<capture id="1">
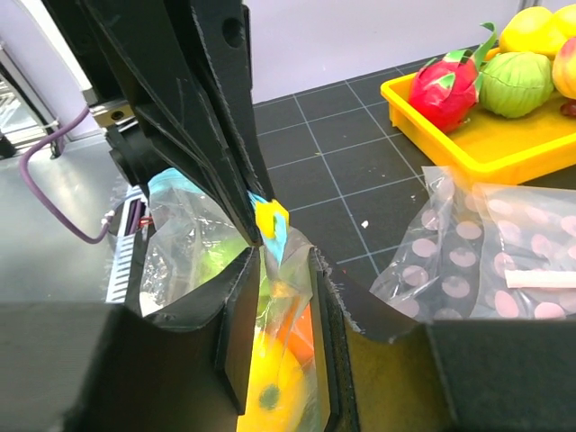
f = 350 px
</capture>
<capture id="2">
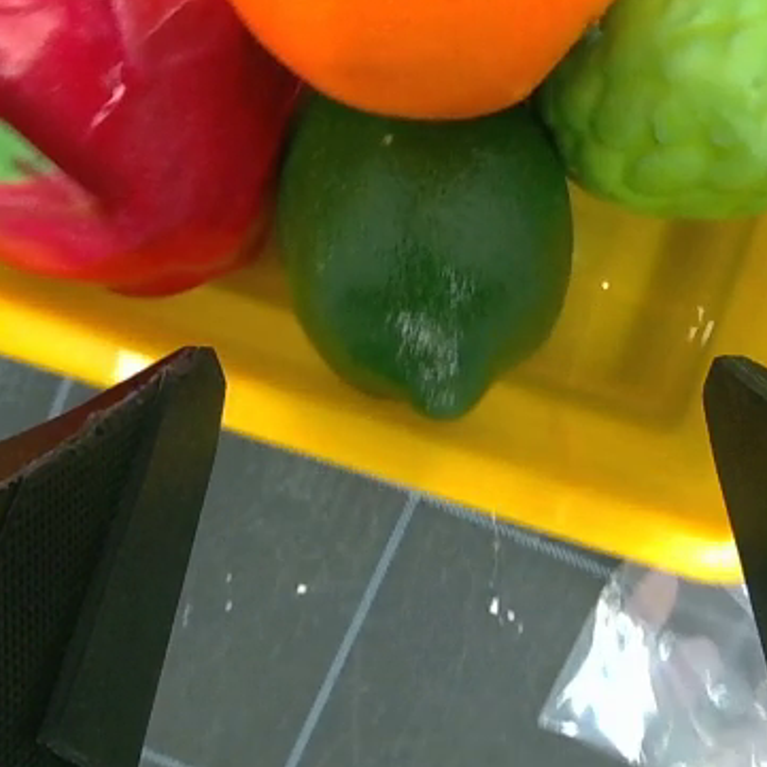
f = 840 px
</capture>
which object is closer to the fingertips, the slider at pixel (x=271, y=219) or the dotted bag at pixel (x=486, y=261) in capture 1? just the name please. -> the slider
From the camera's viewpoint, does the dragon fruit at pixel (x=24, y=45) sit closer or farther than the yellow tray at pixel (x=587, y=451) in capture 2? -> closer
